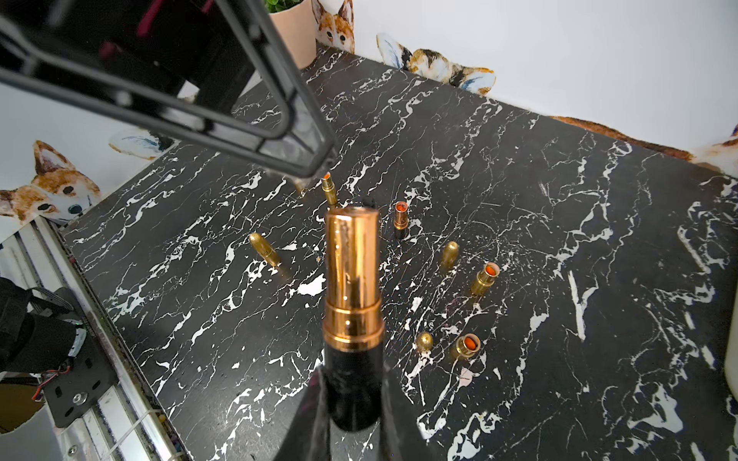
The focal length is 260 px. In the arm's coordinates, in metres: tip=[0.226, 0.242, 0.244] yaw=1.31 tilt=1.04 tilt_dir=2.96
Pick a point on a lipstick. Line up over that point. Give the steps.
Lipstick: at (354, 280)
Going straight down, the gripper lands at: (359, 380)
Gap right in the picture ≈ 0.003 m
Gap up in the picture ≈ 0.018 m
Picture right, in the arm's axes = (cos(yaw), sin(yaw)) = (cos(1.31), sin(1.31)) = (0.258, 0.966)
Picture up, in the arm's axes = (-sin(yaw), cos(yaw)) = (-0.966, 0.258)
Move = gap right × picture right + gap up × picture up = 0.003 × (0.258, 0.966) + 0.018 × (-0.966, 0.258) = (-0.017, 0.008) m
Goal = tip + move = (0.226, 0.242) + (-0.017, 0.008) = (0.209, 0.250) m
Distance to move = √((-0.017)² + 0.008²) = 0.019 m
Lined up before the move (within 0.02 m)? 0.019 < 0.02, so yes
